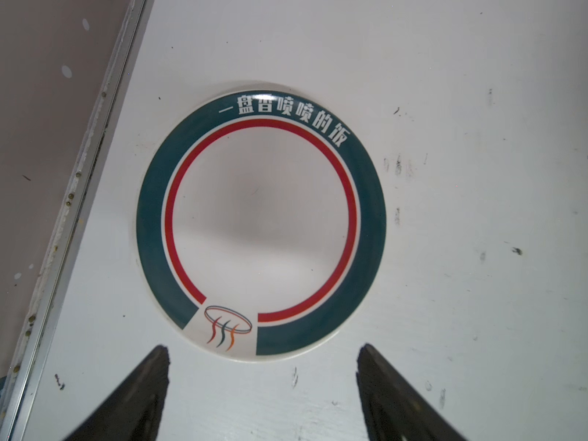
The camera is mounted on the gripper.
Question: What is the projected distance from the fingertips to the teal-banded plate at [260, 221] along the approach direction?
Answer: Around 108 millimeters

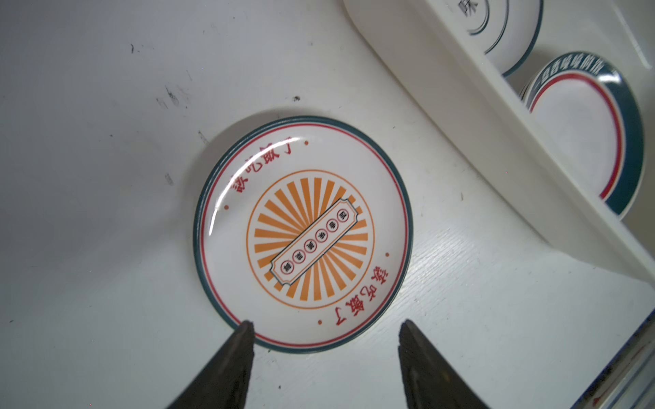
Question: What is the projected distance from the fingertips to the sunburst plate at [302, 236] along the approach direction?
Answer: Around 107 millimeters

